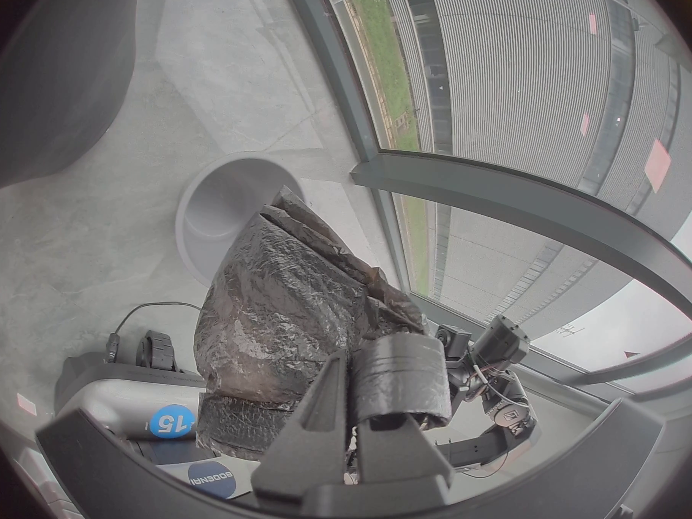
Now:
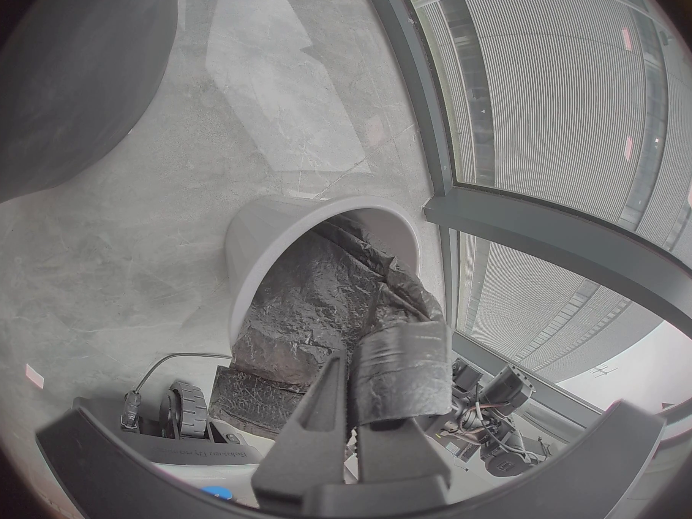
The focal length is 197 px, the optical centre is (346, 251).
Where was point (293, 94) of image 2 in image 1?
[223, 90]
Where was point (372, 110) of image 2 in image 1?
[290, 94]
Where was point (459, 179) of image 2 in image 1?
[383, 146]
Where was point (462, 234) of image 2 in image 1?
[395, 194]
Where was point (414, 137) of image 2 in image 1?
[334, 112]
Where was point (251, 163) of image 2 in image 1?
[194, 144]
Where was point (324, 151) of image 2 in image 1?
[250, 130]
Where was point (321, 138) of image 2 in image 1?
[247, 120]
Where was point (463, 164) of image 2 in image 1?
[383, 132]
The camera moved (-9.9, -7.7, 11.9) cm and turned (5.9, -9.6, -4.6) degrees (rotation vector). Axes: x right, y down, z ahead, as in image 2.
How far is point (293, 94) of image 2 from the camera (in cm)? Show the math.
Same point in image 1: (223, 90)
Lens distortion: too large to triangulate
Estimated depth ≈ 27.8 cm
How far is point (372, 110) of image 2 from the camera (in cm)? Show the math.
Same point in image 1: (290, 94)
Lens distortion: too large to triangulate
Estimated depth ≈ 38.4 cm
